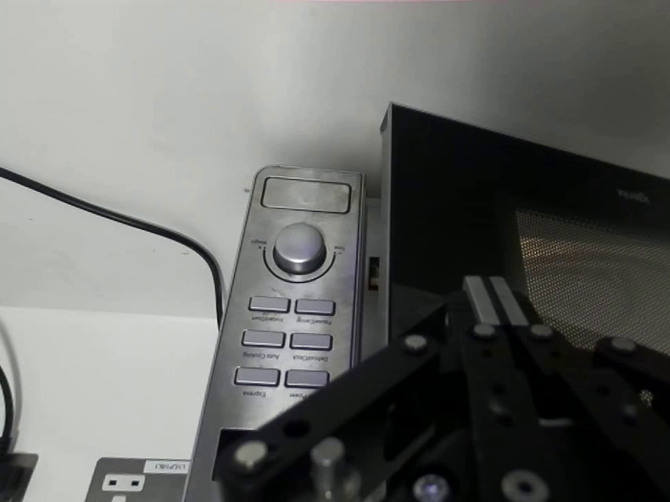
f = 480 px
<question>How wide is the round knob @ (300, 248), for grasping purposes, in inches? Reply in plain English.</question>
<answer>A gripper closing on the round knob @ (300, 248) needs an opening of about 1.3 in.</answer>
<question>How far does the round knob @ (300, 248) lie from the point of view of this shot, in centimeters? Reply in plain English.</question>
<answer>From the viewpoint of this photo, the round knob @ (300, 248) is 29.5 cm away.</answer>
